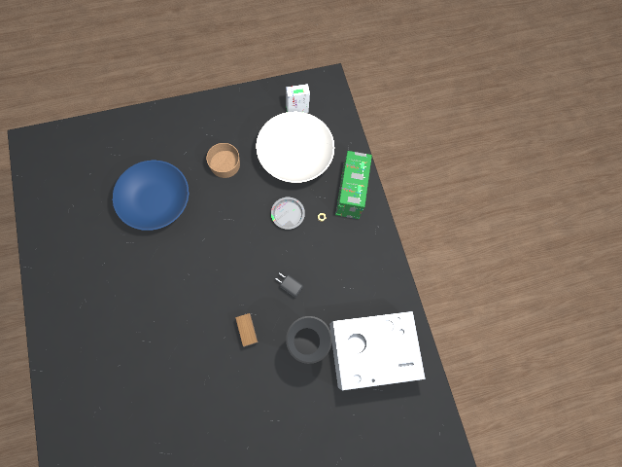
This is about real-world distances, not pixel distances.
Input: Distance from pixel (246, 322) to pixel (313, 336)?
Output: Approximately 13.6 centimeters.
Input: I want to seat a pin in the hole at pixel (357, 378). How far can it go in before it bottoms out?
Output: Approximately 0.6 centimeters.
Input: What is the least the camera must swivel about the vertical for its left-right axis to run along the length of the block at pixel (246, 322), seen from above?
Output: Approximately 73 deg.
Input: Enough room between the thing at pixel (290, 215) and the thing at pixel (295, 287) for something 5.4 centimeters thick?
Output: Yes.
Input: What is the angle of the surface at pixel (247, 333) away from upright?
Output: Approximately 90 deg.
